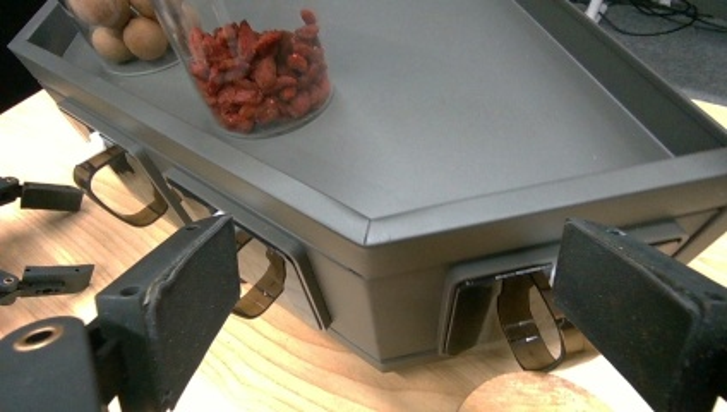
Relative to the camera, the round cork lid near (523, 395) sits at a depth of 134 mm.
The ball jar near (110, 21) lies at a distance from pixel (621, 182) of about 246 mm.
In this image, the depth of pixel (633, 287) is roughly 68 mm.
